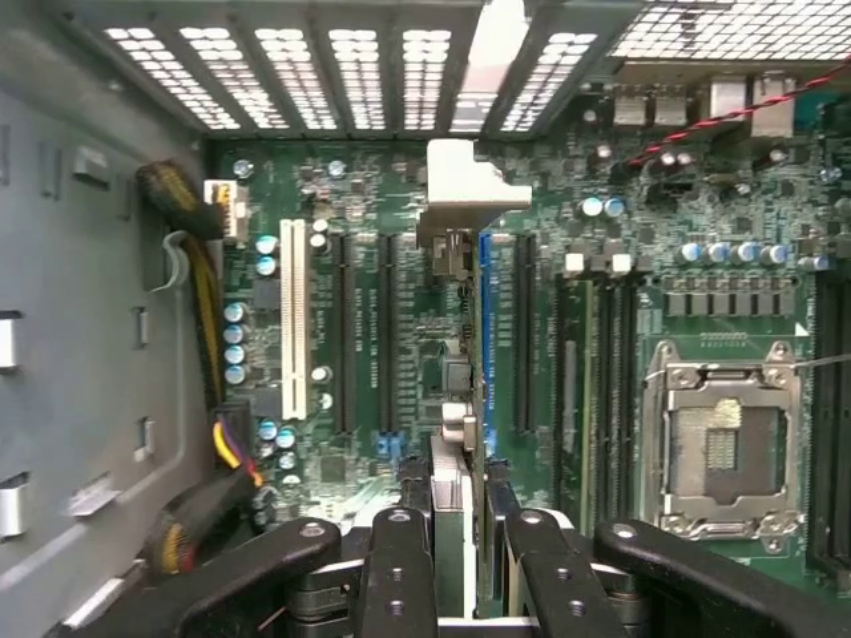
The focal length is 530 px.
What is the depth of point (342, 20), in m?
0.14
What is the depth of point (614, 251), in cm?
23.5
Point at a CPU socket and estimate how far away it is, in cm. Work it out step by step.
Pixel: (720, 419)
Edge pixels: (720, 538), (722, 361)
Size in pixels = √((722 − 720)² + (538 − 361)²) = 177 px
Physical size ≈ 8.4 cm
Distance from the camera = focal length × physical size / size in pixels = 530 × 8.4 / 177 = 25.2 cm
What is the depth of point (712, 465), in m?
0.24
